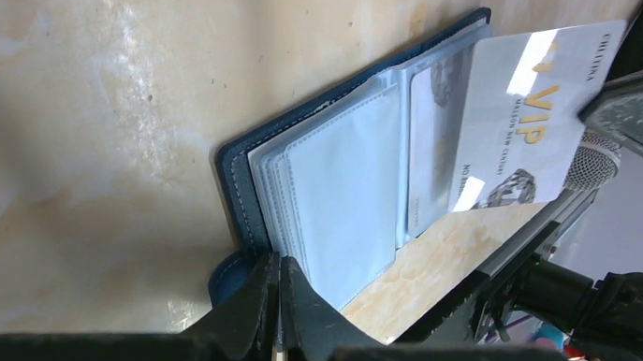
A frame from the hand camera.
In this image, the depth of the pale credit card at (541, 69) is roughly 16.0 cm.
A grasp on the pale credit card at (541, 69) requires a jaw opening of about 5.2 cm.
